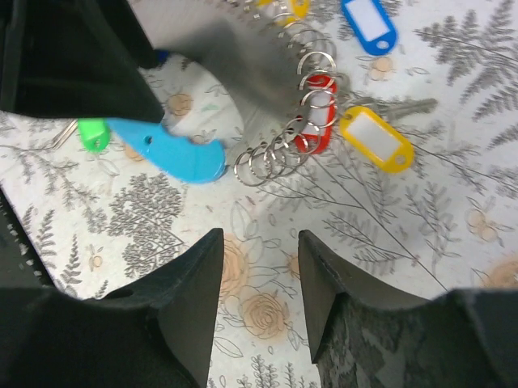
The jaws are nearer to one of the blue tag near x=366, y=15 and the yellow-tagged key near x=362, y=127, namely the yellow-tagged key.
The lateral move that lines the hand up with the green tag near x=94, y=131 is 12.3 centimeters left.
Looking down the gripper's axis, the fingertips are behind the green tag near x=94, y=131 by 10.4 centimeters.
